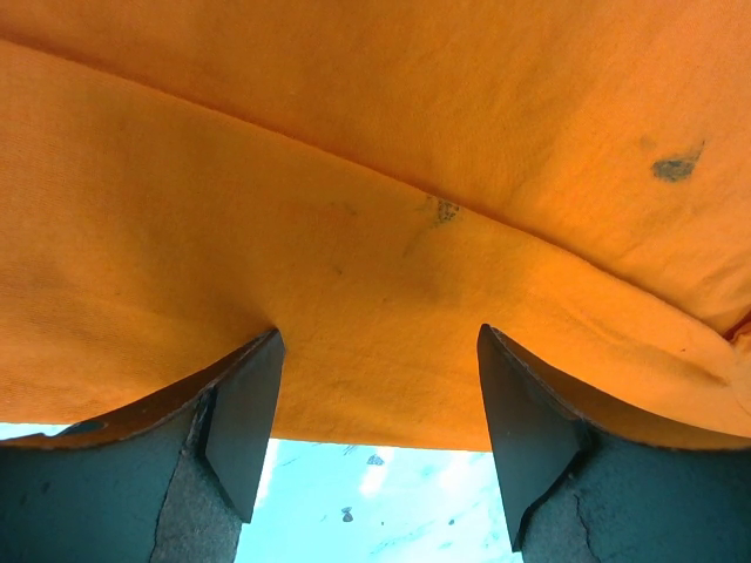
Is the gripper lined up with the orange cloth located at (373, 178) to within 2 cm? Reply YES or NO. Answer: NO.
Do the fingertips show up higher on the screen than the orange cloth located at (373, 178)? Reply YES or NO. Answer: NO.
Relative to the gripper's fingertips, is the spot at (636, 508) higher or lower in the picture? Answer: Lower.
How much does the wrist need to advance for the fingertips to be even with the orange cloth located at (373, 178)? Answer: 1.0 in.
